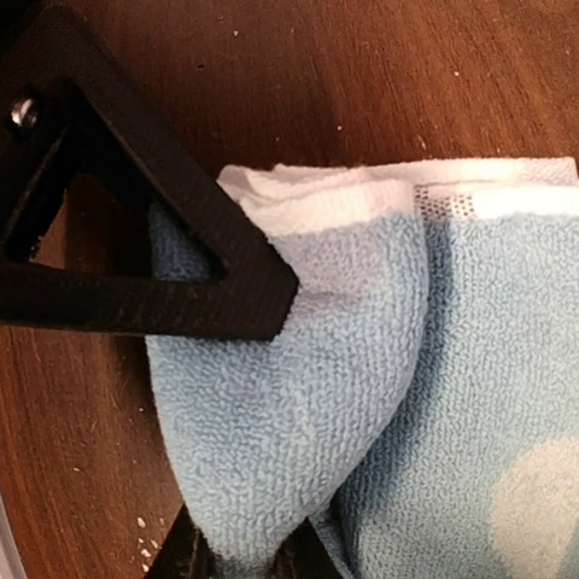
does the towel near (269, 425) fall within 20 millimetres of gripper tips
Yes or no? no
